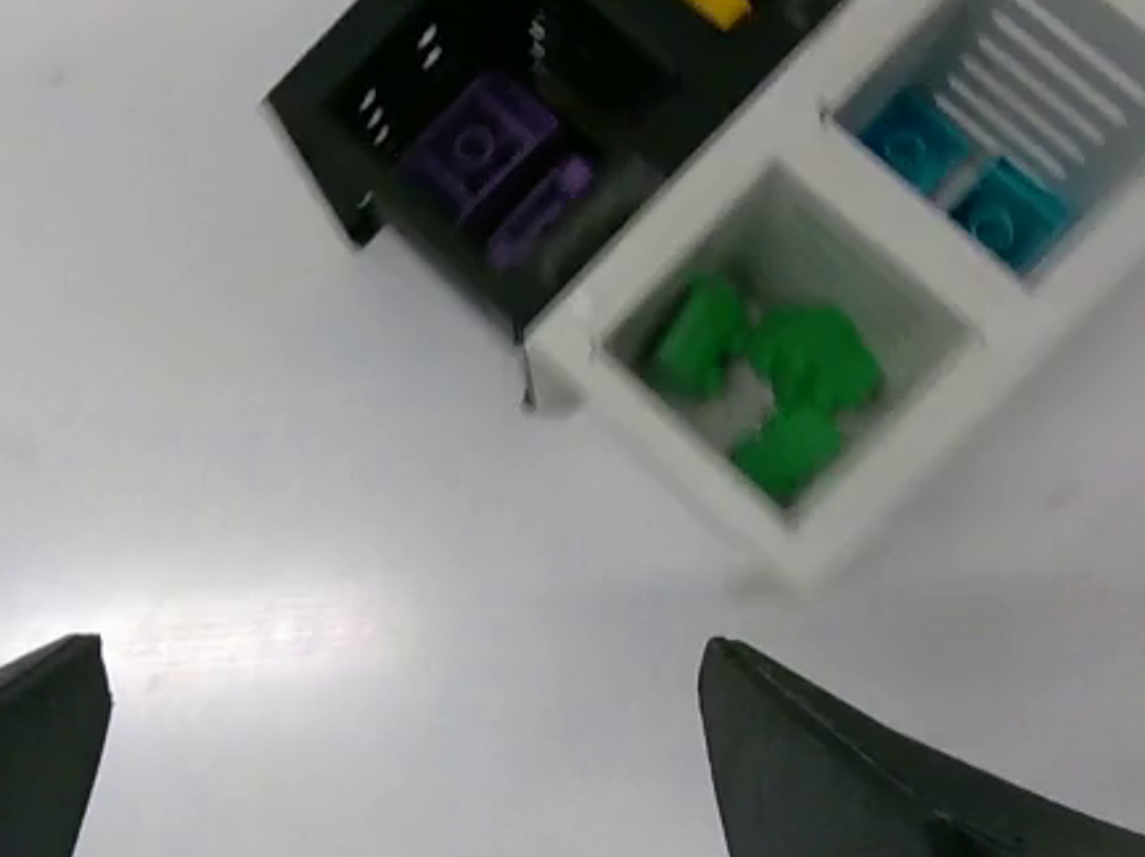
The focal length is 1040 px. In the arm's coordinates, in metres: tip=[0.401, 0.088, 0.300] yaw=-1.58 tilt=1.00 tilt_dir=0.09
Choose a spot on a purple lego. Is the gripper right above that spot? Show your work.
Purple lego: pixel (498, 125)
Where the gripper would land: (533, 661)
Gap right in the picture ≈ -0.006 m
Gap up in the picture ≈ 0.184 m
Picture right, in the arm's axes = (cos(yaw), sin(yaw)) = (cos(-1.58), sin(-1.58)) = (-0.009, -1.000)
Picture up, in the arm's axes = (-sin(yaw), cos(yaw)) = (1.000, -0.009)
Move = gap right × picture right + gap up × picture up = -0.006 × (-0.009, -1.000) + 0.184 × (1.000, -0.009) = (0.184, 0.004) m
Target = tip + move = (0.401, 0.088) + (0.184, 0.004) = (0.585, 0.092) m
Length of the move = √(0.184² + 0.004²) = 0.184 m
Lined up (within 0.02 m)? 0.184 ≥ 0.02, so no
